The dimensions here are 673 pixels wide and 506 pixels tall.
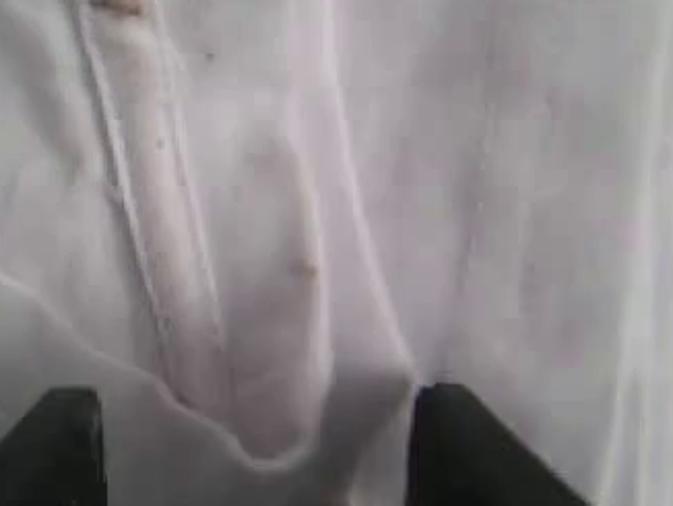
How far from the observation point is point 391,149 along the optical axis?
131 mm

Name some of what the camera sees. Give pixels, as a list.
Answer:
- ribbed collar (137, 135)

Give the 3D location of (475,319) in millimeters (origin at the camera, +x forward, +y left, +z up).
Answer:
(133, -18, -8)

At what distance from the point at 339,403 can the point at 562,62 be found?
0.05m

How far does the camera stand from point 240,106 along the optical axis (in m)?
0.13

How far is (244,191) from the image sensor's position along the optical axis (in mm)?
127

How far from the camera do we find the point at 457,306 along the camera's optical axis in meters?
0.13

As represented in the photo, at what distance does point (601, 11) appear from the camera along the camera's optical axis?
131 mm

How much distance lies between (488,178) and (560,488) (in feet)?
0.16

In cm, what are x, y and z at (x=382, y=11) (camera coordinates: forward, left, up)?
(13.0, -0.6, 3.1)

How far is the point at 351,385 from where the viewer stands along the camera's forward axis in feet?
0.43

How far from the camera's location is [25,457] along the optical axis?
0.10 m

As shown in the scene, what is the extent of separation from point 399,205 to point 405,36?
0.02 meters

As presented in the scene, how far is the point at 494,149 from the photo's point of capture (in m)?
0.13
